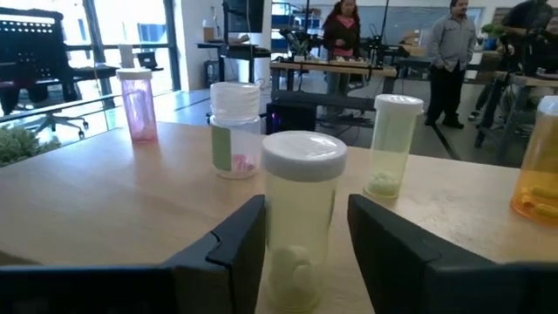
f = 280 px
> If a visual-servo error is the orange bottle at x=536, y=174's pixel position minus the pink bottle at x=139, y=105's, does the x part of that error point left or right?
right
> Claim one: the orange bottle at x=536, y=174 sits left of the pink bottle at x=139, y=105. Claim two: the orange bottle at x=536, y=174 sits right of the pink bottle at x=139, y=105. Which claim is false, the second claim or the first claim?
the first claim
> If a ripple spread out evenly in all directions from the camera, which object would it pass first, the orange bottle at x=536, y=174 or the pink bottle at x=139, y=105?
the orange bottle
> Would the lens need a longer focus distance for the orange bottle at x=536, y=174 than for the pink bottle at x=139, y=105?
no
